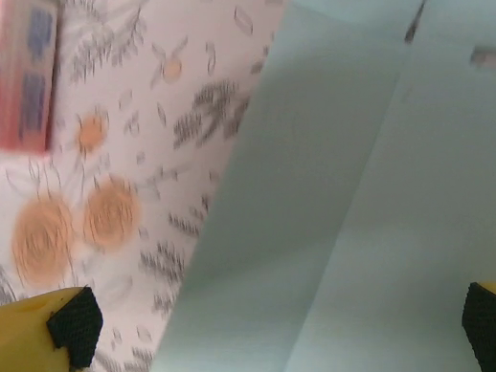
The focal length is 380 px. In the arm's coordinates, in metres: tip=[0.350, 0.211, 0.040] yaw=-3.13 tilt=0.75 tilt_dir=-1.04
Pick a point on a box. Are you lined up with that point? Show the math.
Box: pixel (12, 22)
Where the gripper would land if lowered vertically: (315, 289)
Offset right in the image ≈ -0.123 m
Offset up in the image ≈ 0.108 m
Image right, in the arm's axes = (cos(yaw), sin(yaw)) = (cos(-3.13), sin(-3.13)) = (-1.000, -0.012)
Image up, in the arm's axes = (-sin(yaw), cos(yaw)) = (0.012, -1.000)
Move = offset right × image right + offset up × image up = -0.123 × (-1.000, -0.012) + 0.108 × (0.012, -1.000) = (0.124, -0.107) m
New position = tip + move = (0.350, 0.211) + (0.124, -0.107) = (0.474, 0.104) m
Length of the move = √(0.124² + (-0.107)²) = 0.164 m
Lined up (within 0.02 m)? 0.164 ≥ 0.02, so no
